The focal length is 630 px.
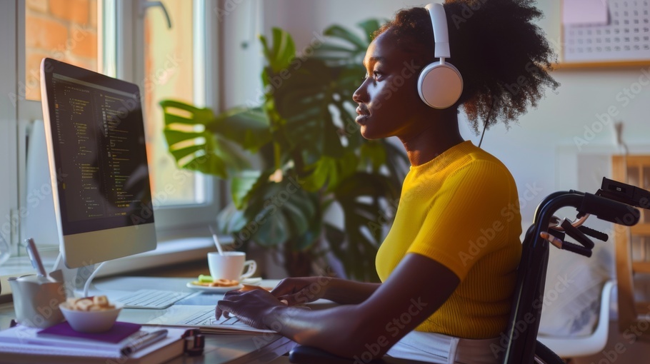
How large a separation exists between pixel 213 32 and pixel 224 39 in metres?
0.06

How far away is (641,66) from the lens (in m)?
2.30

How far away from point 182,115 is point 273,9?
712 mm

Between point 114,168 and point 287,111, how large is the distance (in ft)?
3.27

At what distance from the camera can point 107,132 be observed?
1.26m

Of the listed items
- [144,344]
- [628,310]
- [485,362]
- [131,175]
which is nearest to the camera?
[144,344]

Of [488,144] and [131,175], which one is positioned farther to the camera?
[488,144]

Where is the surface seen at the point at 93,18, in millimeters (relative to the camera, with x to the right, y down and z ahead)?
(-759, -534, 2053)

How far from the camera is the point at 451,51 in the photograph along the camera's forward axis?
45.8 inches

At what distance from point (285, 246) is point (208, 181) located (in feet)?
1.68

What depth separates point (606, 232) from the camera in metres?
2.18

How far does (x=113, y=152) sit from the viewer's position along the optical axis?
1.28 m

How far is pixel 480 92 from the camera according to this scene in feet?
4.00

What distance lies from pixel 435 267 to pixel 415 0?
74.4 inches

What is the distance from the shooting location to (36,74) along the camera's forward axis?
172cm

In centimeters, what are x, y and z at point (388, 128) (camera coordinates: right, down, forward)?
(12, -10, 118)

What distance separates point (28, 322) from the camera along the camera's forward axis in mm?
925

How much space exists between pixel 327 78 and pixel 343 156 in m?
0.31

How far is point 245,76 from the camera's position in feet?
9.00

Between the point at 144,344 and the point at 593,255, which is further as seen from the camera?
the point at 593,255

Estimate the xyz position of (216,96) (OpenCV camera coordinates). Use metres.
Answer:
(-0.47, -0.37, 2.74)

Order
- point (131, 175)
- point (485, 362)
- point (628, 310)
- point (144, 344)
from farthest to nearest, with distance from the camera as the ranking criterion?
point (628, 310) > point (131, 175) > point (485, 362) > point (144, 344)

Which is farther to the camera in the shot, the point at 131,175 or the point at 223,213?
the point at 223,213
